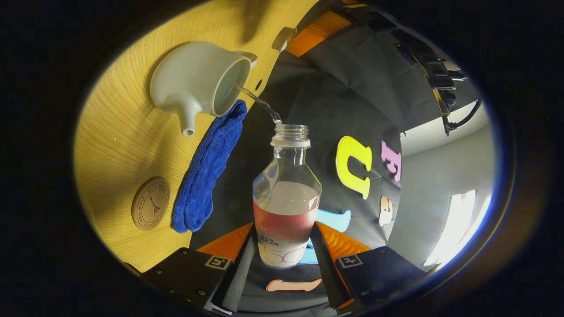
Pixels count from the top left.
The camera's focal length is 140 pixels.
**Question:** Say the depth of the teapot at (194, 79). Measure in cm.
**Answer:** Estimated at 6.1 centimetres.

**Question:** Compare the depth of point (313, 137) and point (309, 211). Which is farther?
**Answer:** I think point (313, 137).

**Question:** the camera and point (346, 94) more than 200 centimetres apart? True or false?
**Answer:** False.

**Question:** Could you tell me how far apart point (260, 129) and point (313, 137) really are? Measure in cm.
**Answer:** Straight line: 23.6 centimetres.

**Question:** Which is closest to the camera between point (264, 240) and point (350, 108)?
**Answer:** Going with point (264, 240).

